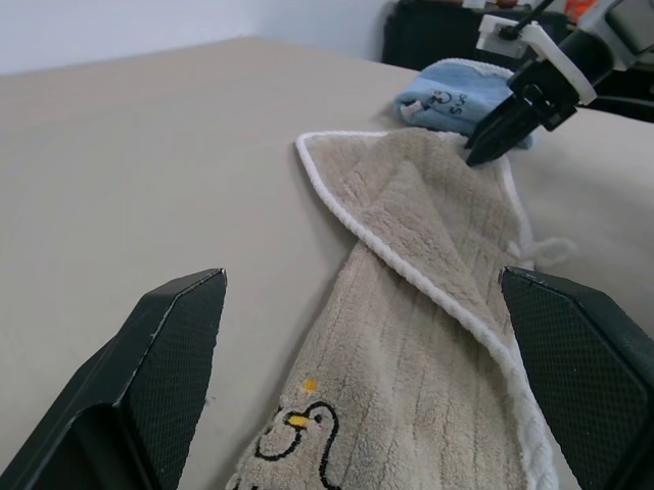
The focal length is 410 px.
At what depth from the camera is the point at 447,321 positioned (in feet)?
0.656

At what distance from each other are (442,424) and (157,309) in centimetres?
13.1

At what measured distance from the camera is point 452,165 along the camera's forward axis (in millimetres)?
338

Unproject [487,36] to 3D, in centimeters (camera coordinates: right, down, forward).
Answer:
(13.1, -17.3, 32.4)

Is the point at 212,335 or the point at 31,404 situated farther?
the point at 31,404

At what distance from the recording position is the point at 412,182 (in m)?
0.318

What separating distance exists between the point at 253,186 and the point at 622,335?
286 millimetres

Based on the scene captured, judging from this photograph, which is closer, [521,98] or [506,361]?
[506,361]

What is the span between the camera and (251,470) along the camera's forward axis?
0.452 feet

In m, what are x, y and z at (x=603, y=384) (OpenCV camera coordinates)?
(0.045, 0.023, 0.065)

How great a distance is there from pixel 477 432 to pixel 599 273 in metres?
0.164

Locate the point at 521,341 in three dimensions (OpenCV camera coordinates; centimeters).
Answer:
(4.5, 2.2, 9.3)

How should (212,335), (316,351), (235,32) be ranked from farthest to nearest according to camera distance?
(235,32) > (316,351) > (212,335)

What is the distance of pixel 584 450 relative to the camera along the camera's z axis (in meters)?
0.069

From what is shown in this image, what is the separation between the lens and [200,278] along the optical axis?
0.297 ft

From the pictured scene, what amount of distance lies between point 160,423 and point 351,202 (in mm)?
256

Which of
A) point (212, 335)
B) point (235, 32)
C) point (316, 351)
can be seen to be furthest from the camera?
point (235, 32)

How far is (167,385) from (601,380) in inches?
2.88

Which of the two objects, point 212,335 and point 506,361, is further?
point 506,361

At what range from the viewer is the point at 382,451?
0.147 m

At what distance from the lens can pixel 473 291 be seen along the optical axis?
0.215 meters

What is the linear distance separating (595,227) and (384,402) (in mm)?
244

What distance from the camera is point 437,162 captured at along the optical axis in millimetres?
342
